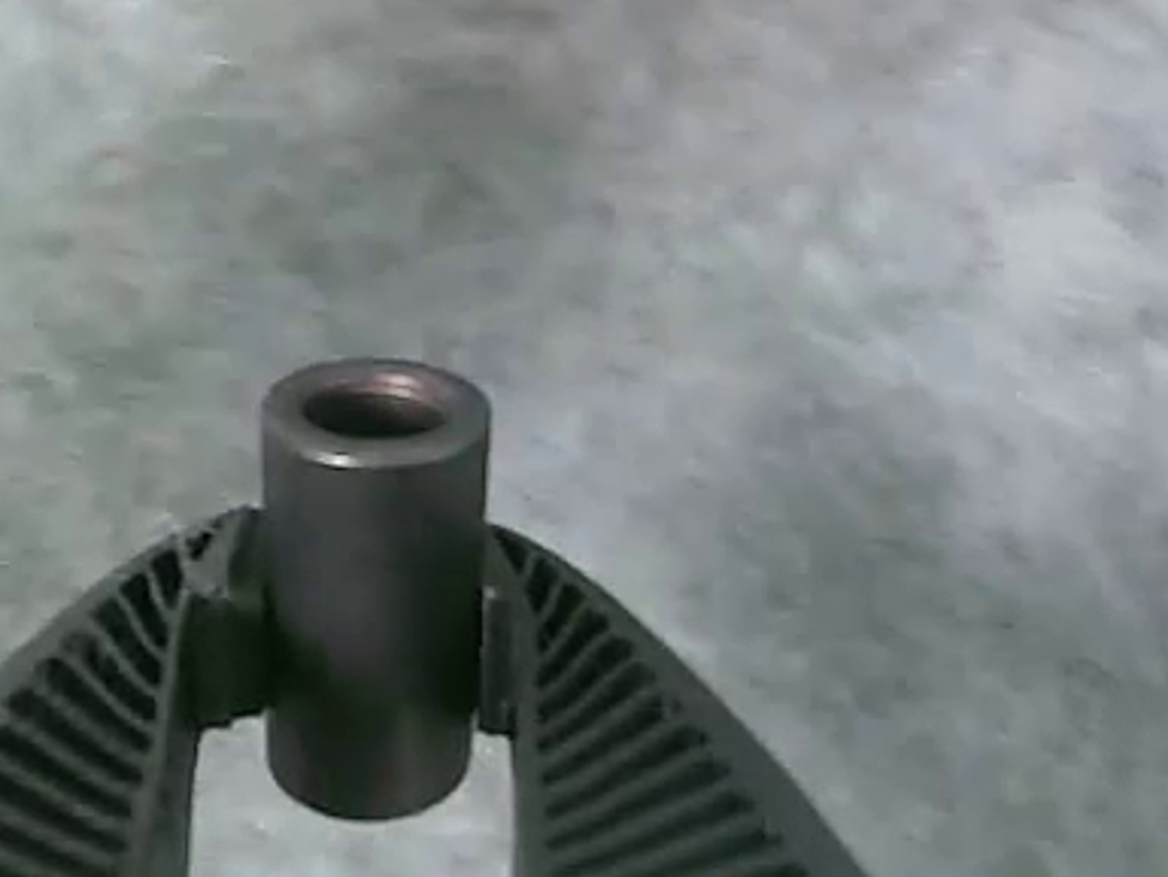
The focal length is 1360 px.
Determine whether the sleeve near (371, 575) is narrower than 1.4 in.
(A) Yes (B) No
A
